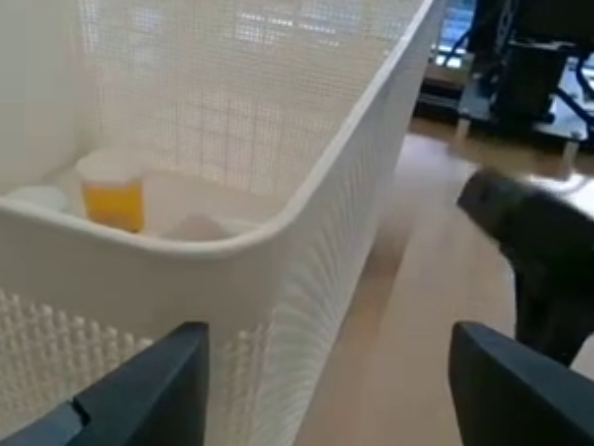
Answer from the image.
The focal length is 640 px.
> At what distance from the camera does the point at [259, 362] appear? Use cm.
14.1
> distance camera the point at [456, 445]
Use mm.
344
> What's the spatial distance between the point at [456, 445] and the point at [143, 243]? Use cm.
28.3
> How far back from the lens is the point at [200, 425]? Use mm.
99
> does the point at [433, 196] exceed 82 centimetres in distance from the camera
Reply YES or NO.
NO
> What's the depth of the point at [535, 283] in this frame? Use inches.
9.8
